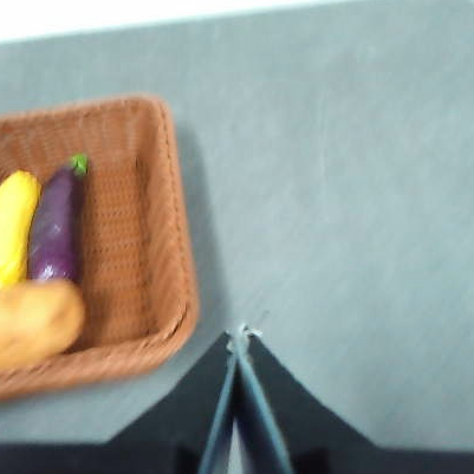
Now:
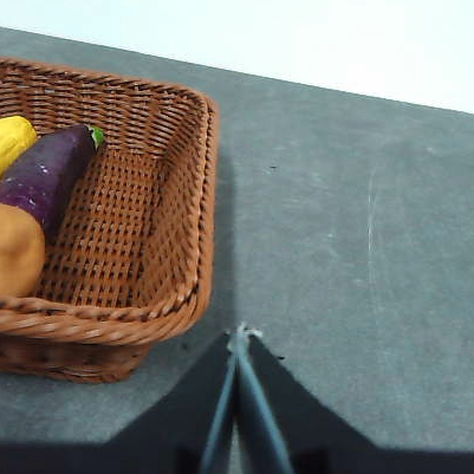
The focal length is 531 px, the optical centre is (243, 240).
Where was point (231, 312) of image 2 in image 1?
[221, 288]
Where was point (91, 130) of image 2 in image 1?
[76, 160]
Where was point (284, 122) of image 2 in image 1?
[234, 68]
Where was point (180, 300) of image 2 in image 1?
[179, 319]
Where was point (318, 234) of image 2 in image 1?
[280, 189]
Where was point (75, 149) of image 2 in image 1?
[71, 193]
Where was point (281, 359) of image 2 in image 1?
[267, 312]
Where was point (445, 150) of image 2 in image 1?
[385, 47]
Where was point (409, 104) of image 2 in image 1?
out of view
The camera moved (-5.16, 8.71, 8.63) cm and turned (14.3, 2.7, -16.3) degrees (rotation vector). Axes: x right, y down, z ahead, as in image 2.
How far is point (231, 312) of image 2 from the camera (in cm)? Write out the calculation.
Same point in image 1: (221, 288)
Lens distortion: small
With the camera's turn undone = (221, 288) rotated by (-14.3, -2.7, 16.3) degrees = (161, 414)
Parallax in y = 414 − 312 = 102 px
Pixels from centre = 414 − 240 = 174 px
Depth = (focal length × move down − pixels from centre × move ahead) / parallax = (531 × 8.71 − 174 × 8.63) / 102 = (4625.01 − 1501.62) / 102 = 3123.39 / 102 = 30.6 cm
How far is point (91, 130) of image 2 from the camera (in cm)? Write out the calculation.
Same point in image 1: (76, 160)
Lens distortion: small
With the camera's turn undone = (76, 160) rotated by (-14.3, -2.7, 16.3) degrees = (62, 244)
Parallax in y = 244 − 130 = 114 px
Pixels from centre = 244 − 240 = 4 px
Depth = (focal length × move down − pixels from centre × move ahead) / parallax = (531 × 8.71 − 4 × 8.63) / 114 = (4625.01 − 34.52) / 114 = 4590.49 / 114 = 40.3 cm
